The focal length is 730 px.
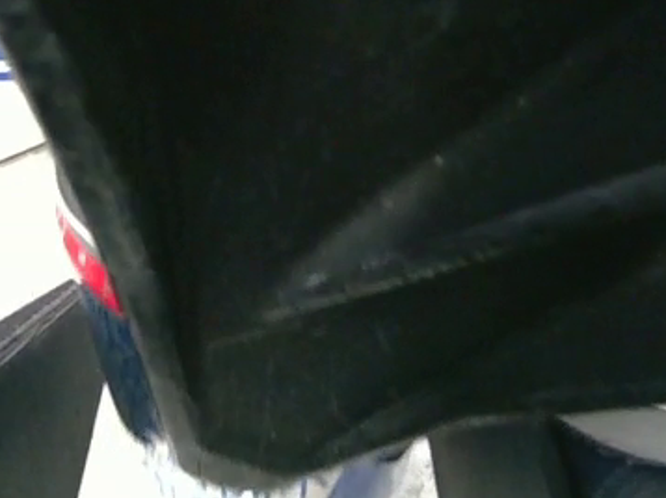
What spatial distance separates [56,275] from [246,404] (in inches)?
11.01

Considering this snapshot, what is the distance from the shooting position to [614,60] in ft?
0.148

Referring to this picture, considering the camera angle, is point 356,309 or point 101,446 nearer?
point 356,309

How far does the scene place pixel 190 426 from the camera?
0.067 m

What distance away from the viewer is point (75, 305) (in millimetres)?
122

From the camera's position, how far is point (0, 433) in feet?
0.305

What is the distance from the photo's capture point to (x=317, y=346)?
6.2cm

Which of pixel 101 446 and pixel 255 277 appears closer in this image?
pixel 255 277

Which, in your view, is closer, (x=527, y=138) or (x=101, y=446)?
(x=527, y=138)

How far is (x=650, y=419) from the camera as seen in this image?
8.1cm

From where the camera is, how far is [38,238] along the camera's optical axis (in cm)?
32.9

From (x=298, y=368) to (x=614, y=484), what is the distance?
2.7 cm

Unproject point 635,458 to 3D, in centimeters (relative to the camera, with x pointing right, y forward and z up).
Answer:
(2.5, 6.2, -1.7)

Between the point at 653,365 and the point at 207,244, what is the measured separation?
0.034 meters

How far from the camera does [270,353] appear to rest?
0.204 ft

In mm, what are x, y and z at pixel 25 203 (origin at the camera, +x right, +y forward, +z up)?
(-147, 338, 22)

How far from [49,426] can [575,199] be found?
0.306 ft

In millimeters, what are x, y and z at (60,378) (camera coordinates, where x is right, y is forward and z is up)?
(-44, 116, -21)

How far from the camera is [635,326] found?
0.185ft
